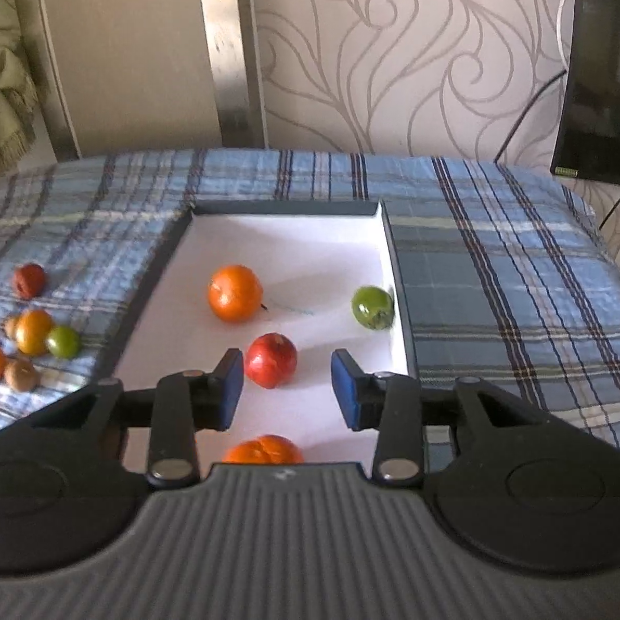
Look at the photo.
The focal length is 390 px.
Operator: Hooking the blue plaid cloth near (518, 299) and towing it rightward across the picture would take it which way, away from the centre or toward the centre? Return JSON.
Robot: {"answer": "away from the centre"}
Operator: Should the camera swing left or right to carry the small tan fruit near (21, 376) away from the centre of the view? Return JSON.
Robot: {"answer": "right"}
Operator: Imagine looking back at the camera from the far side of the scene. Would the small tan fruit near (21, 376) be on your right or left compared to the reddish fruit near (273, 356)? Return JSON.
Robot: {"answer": "right"}
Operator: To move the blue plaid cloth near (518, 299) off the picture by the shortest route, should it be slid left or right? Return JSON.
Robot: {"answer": "right"}
